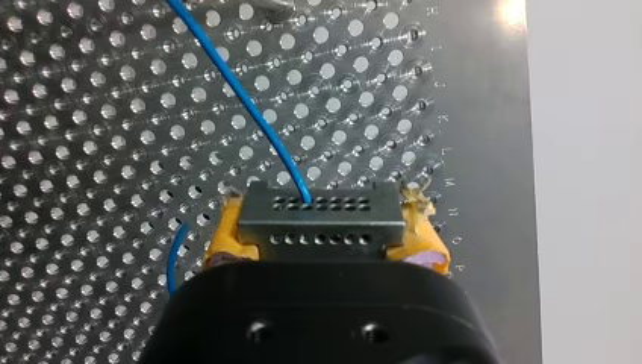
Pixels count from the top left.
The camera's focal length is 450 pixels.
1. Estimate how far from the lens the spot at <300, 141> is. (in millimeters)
296 millimeters.
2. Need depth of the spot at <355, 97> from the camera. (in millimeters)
293 millimeters.
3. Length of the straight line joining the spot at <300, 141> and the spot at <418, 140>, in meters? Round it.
0.08 meters.
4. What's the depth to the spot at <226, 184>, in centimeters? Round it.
30 centimeters.
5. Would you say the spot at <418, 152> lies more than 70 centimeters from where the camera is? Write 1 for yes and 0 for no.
0
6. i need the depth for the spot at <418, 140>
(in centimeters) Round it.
30 centimeters.
